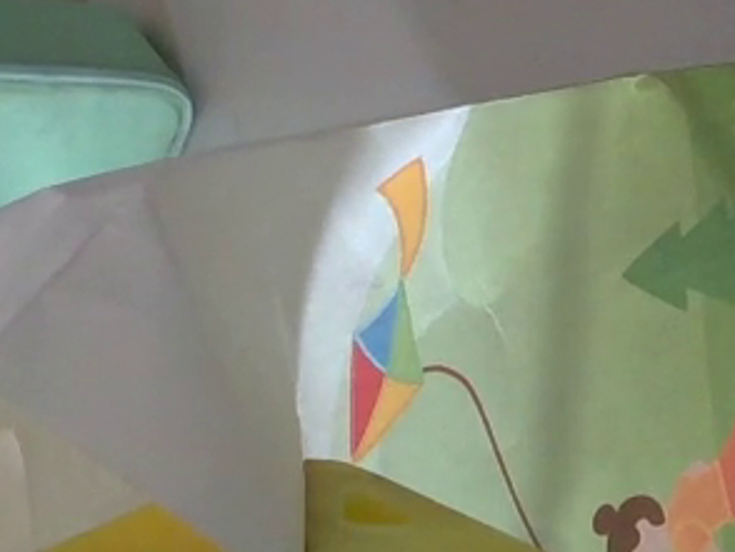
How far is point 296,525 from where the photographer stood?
0.257 ft

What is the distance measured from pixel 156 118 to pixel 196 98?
0.04m

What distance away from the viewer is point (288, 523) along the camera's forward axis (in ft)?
0.26

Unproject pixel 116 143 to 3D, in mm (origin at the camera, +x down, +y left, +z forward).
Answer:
(-76, 144, 550)

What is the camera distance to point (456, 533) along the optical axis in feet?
0.26

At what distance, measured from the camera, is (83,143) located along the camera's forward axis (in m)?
0.54

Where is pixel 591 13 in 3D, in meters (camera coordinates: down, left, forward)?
(-0.102, -0.086, 0.378)

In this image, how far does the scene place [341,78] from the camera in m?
0.48

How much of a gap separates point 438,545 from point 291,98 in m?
0.45

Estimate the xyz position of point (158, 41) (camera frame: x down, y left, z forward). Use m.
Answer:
(-0.149, 0.133, 0.606)

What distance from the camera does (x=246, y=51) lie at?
54.0 centimetres

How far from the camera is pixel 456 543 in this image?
7.8cm

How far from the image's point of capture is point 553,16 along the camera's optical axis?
390mm

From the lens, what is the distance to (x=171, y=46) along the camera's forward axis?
1.957 ft
